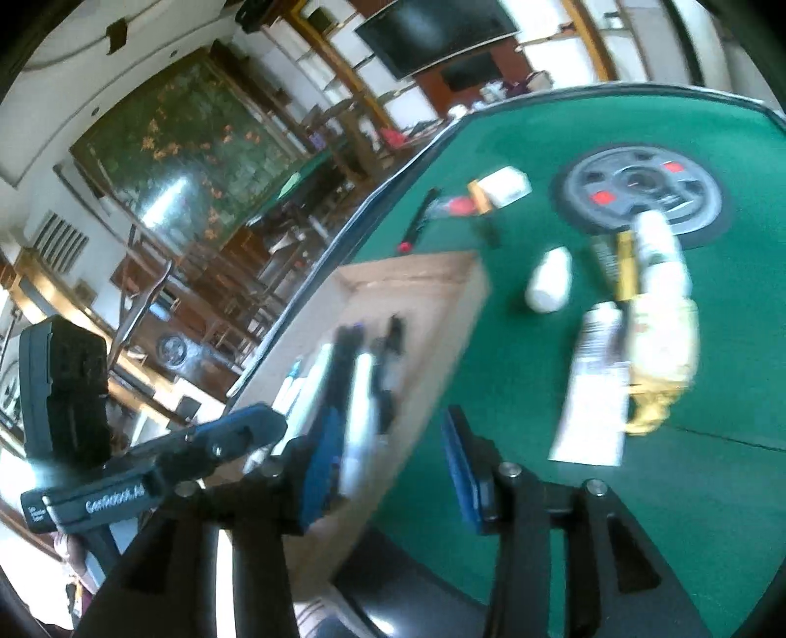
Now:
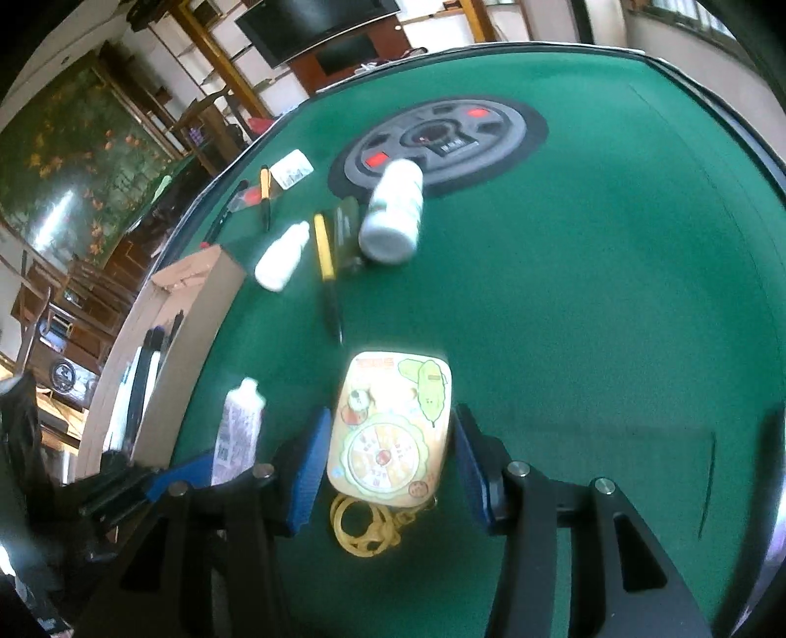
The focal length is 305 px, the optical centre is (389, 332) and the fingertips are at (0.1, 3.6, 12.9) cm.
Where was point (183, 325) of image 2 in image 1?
[431, 330]
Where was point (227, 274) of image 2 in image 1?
[481, 286]
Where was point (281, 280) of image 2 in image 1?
[555, 304]
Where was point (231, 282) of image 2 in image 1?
[480, 294]
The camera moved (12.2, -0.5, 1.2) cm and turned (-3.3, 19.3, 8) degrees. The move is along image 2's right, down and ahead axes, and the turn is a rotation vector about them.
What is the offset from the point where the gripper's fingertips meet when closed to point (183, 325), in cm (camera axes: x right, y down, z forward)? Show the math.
In image 1: (431, 330)
Lens distortion: too large to triangulate
Estimated depth ≈ 19.7 cm
Right of the camera ≈ -16.0 cm
Down from the camera ≈ -0.6 cm
From the fingertips = (right, down, depth) − fingertips = (-16.0, -0.6, 19.7) − (0.1, 3.6, 12.9) = (-16.1, -4.2, 6.8) cm
Between the fingers? no
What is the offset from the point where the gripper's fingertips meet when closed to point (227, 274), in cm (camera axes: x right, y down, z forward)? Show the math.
In image 1: (481, 286)
Lens distortion: too large to triangulate
Estimated depth ≈ 23.7 cm
Right of the camera ≈ -14.2 cm
Down from the camera ≈ -5.1 cm
From the fingertips = (right, down, depth) − fingertips = (-14.2, -5.1, 23.7) − (0.1, 3.6, 12.9) = (-14.3, -8.7, 10.8) cm
Between the fingers? no
